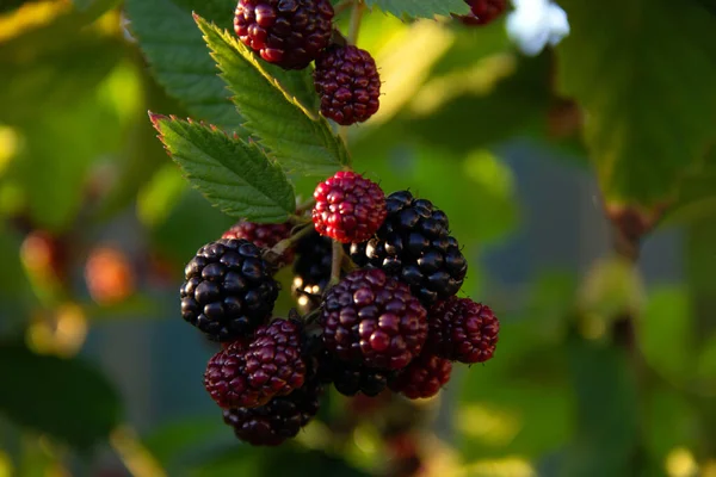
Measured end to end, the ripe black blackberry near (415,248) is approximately 20 mm.
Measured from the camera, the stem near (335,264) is 226 mm away.
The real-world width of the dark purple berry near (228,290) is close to 19 mm.
